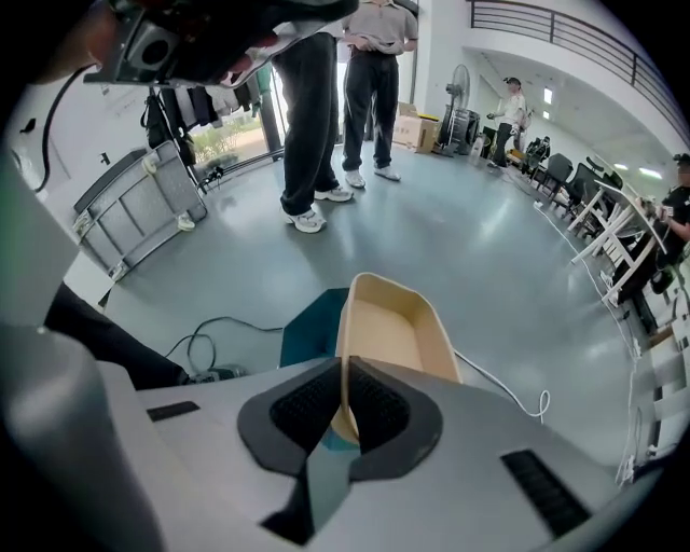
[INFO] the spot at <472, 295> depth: 21.5 inches
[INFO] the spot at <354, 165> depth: 40.0 inches
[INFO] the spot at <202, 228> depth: 34.8 inches
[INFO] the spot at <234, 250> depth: 28.3 inches
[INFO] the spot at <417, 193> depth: 40.4 inches
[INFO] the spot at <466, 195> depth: 42.3 inches
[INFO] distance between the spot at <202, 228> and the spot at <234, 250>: 20.3 inches
